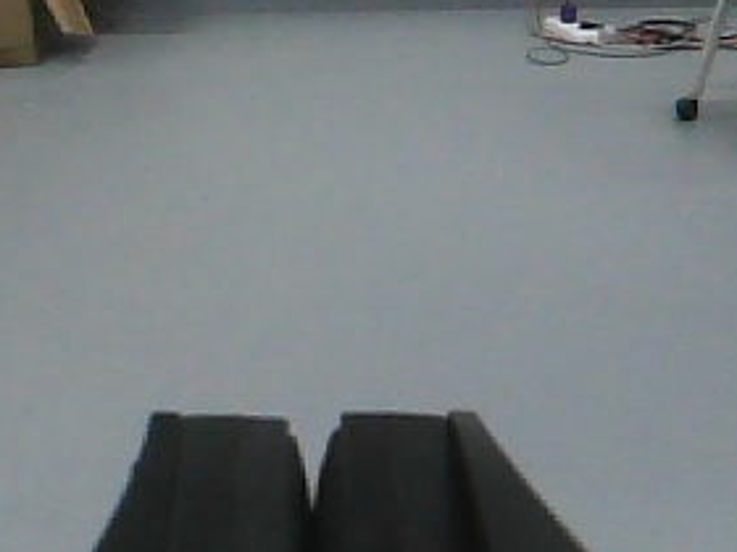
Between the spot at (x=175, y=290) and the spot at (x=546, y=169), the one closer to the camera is the spot at (x=175, y=290).
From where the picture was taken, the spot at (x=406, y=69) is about 3.40 metres away.
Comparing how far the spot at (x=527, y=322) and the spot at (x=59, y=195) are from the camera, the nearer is the spot at (x=527, y=322).
